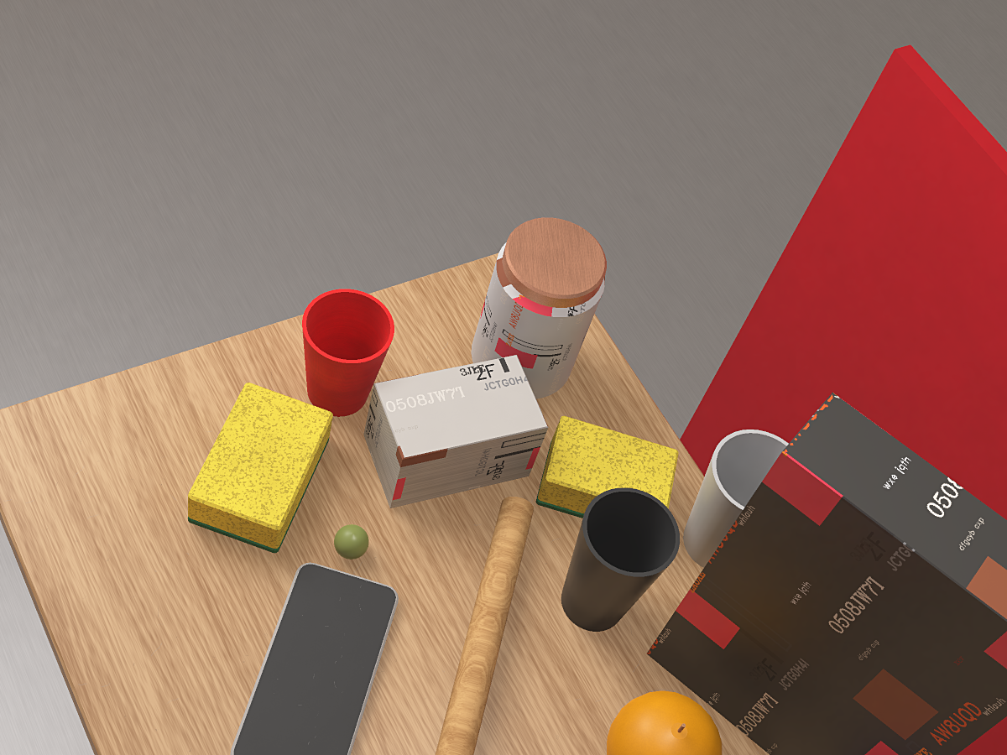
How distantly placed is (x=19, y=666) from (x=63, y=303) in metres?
0.596

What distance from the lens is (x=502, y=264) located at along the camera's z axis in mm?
1045

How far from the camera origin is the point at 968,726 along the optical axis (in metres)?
0.830

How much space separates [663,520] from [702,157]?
5.740 ft

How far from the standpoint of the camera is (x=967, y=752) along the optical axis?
1.521 meters

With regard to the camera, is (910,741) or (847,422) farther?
(910,741)

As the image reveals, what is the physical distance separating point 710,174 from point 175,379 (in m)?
1.690

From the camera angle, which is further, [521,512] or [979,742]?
[979,742]

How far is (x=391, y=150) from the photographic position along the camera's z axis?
248.1cm

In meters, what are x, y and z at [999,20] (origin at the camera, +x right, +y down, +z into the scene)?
(1.070, -0.771, 3.032)

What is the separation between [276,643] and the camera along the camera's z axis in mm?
963

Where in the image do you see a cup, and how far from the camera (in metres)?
(626, 545), 1.009 metres

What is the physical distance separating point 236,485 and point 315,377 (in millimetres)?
105

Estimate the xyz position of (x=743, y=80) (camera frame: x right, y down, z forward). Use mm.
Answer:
(473, -586, 2765)

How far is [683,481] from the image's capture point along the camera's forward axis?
111.2 cm

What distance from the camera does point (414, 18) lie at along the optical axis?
8.810 feet

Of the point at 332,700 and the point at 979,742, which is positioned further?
the point at 979,742

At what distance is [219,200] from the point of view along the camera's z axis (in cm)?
234.4
